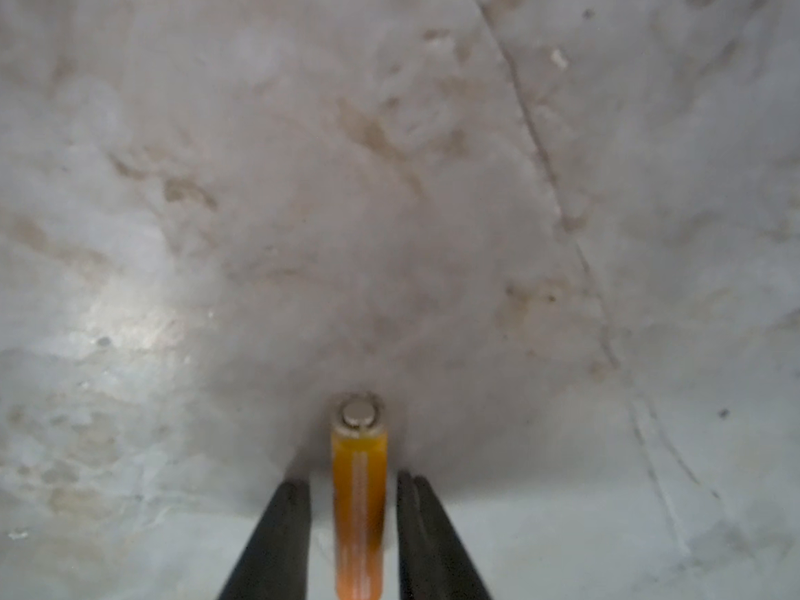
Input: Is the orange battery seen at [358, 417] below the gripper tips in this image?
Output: No.
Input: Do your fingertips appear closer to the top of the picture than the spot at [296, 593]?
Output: Yes.
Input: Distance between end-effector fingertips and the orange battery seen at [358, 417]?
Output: 23 mm from the fingertips.
